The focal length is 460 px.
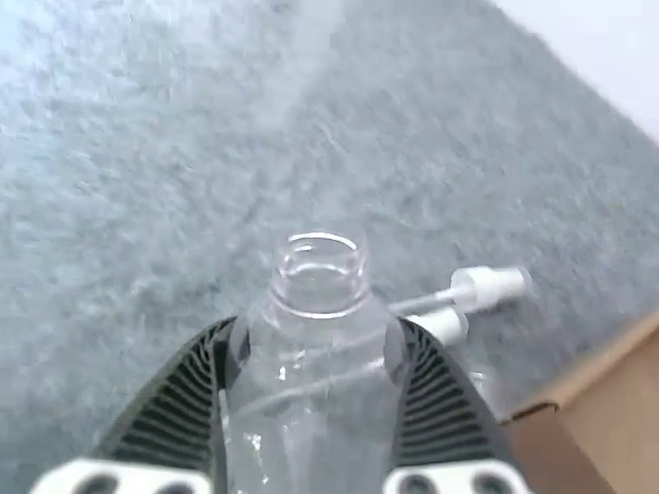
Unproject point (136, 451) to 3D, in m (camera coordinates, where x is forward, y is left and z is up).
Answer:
(0.081, 0.035, -0.035)

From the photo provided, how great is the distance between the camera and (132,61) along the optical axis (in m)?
0.29

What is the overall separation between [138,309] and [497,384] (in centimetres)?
17.6

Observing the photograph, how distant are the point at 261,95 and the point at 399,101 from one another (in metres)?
0.09

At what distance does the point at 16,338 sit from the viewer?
20.0 cm

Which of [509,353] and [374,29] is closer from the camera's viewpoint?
[509,353]

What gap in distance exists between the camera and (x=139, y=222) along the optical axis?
237mm

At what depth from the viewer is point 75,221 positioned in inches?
9.10

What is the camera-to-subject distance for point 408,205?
27.1cm

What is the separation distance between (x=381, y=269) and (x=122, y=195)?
0.463 ft

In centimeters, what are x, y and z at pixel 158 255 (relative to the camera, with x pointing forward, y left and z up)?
(23.0, 8.9, -0.4)

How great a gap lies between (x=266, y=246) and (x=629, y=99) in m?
0.31

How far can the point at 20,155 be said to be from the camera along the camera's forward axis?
24.4 centimetres

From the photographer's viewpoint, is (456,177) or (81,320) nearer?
(81,320)

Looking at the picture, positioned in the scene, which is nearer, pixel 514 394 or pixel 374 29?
pixel 514 394

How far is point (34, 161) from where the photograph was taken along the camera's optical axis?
0.800ft

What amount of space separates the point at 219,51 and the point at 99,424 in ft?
0.76

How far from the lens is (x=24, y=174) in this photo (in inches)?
9.41

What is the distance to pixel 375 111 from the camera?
30.4 cm

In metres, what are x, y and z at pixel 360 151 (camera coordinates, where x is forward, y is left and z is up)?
(0.285, -0.014, 0.059)
